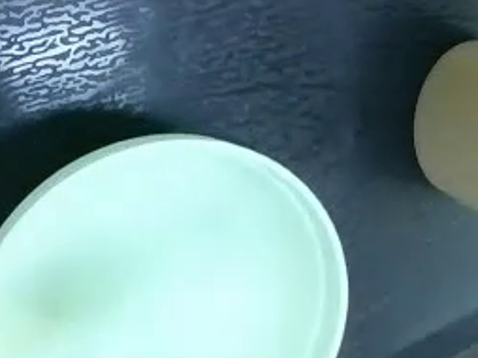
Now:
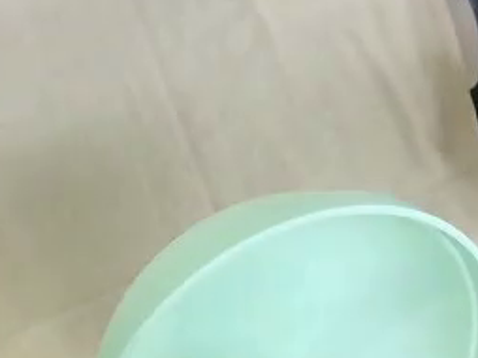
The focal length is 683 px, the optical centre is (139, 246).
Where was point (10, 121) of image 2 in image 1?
hidden
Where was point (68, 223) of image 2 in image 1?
hidden
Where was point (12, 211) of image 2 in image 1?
hidden
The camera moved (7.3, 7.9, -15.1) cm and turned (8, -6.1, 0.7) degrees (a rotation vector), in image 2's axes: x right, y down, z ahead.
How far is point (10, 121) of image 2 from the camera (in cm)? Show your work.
Same point in image 1: hidden, so can't triangulate
Depth by eye ≈ 37.2 cm
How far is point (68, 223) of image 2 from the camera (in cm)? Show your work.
Same point in image 1: hidden, so can't triangulate
Depth by eye ≈ 39.1 cm
